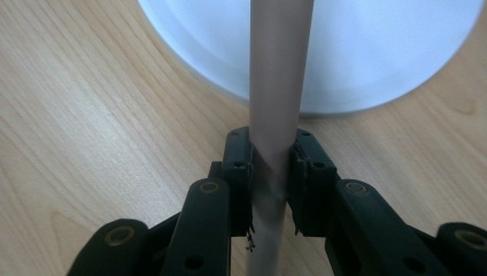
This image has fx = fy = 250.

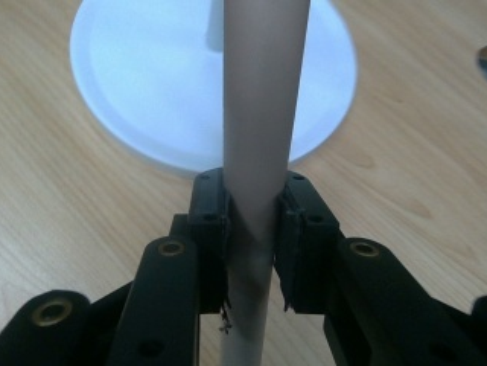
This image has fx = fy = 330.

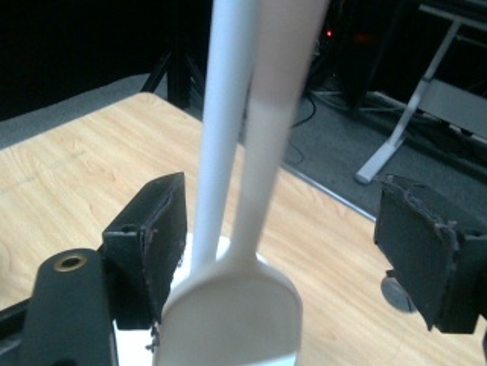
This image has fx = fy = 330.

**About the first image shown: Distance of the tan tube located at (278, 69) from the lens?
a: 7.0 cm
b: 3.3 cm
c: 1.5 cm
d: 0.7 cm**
a: 7.0 cm

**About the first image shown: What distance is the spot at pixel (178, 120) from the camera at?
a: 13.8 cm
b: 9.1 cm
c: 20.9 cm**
a: 13.8 cm

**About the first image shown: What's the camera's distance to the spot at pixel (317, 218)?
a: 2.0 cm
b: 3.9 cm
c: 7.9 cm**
c: 7.9 cm

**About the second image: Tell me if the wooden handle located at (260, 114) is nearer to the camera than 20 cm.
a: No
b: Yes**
b: Yes

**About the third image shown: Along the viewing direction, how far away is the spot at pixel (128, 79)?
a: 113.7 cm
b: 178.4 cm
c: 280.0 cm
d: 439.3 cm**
b: 178.4 cm

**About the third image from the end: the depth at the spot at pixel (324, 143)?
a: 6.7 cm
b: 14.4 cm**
b: 14.4 cm

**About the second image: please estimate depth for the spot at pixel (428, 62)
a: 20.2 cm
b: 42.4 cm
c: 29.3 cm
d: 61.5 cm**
c: 29.3 cm

